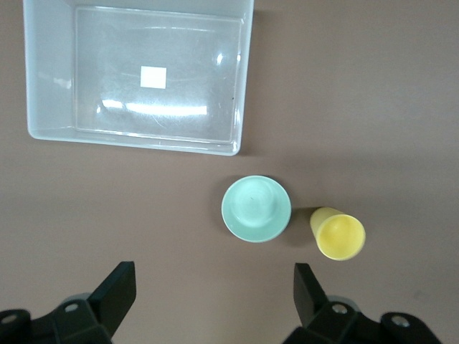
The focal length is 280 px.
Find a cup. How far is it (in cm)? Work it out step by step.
Position in the image: (338, 232)
Edges: (310, 223), (362, 246)
Size in pixels = √((362 − 310)² + (246 − 223)²) = 57 px
Real size ≈ 9.2 cm
Distance from the camera = focal length × real size ÷ size in pixels = 280 × 9.2 ÷ 57 = 45.2 cm
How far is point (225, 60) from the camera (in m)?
0.488
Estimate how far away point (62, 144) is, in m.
0.515
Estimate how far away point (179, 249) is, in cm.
54.2
